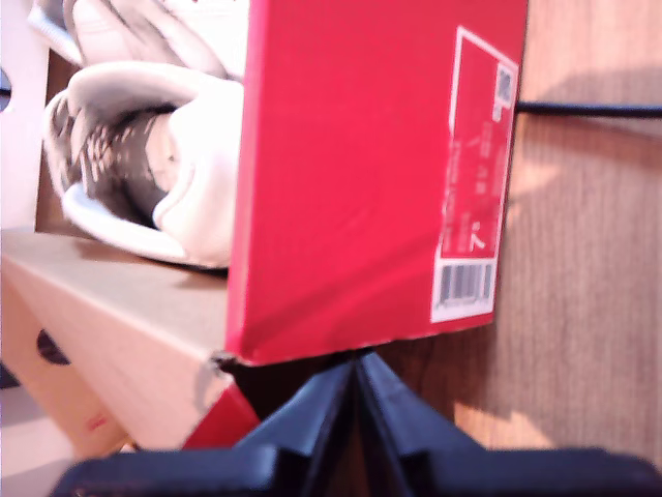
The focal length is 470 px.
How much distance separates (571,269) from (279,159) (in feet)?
0.368

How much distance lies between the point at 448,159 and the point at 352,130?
39 mm

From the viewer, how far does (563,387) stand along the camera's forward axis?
161mm

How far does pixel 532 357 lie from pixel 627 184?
0.066 meters

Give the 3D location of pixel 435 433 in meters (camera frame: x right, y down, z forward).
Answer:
(0.017, 0.031, 0.083)

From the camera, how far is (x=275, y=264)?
0.317 ft

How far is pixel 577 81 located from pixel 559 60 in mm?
10

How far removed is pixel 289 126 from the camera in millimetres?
95

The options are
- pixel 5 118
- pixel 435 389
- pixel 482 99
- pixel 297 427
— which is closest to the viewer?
pixel 297 427

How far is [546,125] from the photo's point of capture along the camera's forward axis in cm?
16.2

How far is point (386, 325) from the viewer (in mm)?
123

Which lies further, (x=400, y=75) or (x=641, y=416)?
(x=641, y=416)

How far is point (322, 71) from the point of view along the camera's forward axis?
0.099 meters

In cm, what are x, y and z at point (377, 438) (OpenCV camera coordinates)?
(0.7, 3.6, 9.4)

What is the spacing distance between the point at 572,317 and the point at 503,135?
2.57 inches

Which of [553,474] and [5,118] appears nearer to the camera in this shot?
[553,474]

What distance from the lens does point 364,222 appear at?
113mm

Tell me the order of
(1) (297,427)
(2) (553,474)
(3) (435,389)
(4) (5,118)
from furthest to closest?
(4) (5,118) > (3) (435,389) > (1) (297,427) > (2) (553,474)

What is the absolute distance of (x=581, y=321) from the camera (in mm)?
156

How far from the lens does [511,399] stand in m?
0.173

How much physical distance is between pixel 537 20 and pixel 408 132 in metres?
0.083

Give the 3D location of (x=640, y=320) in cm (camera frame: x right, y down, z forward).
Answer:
(9.1, 1.9, 14.4)

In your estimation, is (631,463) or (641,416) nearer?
(631,463)
